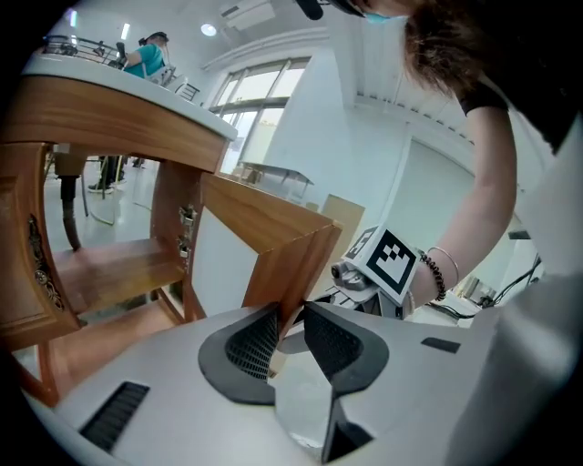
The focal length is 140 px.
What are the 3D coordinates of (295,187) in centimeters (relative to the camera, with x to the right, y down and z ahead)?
(8.0, -75.2, 212.2)

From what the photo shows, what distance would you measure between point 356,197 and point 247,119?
345.7 cm

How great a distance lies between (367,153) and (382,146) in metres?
0.273

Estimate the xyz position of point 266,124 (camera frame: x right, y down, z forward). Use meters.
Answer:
(-0.583, -2.684, 2.762)

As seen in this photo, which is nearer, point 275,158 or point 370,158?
point 370,158

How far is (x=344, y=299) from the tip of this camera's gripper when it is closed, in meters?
0.069

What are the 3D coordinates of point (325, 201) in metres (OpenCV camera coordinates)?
(0.569, -0.543, 2.156)

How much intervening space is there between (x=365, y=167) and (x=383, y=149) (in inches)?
17.17

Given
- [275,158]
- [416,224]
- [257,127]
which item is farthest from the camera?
[257,127]

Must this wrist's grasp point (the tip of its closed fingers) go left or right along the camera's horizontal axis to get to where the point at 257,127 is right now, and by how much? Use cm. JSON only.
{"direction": "left", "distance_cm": 83.7}

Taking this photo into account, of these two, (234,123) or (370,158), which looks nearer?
(370,158)

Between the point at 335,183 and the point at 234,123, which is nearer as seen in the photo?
the point at 335,183

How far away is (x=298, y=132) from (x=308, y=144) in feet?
1.127

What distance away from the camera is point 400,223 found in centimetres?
180.5

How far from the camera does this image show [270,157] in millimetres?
2448

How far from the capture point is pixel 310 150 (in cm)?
215.9

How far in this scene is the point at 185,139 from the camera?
16.1 cm

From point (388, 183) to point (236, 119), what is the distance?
4096mm

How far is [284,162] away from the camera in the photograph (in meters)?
2.354

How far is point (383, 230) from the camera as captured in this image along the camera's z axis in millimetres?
137

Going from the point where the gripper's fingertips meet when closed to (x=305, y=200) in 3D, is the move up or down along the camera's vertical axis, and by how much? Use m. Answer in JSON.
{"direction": "up", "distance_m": 0.638}

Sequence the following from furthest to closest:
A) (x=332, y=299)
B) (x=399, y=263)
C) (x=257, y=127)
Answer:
(x=257, y=127) > (x=332, y=299) > (x=399, y=263)

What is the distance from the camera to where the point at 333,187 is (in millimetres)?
2101

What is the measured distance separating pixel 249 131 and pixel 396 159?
330.5 cm

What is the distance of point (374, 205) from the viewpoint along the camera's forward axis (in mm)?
1902

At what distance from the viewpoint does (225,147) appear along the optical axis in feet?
0.766

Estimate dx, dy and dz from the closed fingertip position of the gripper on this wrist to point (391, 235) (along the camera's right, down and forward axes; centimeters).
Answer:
(10.6, -5.3, 2.5)
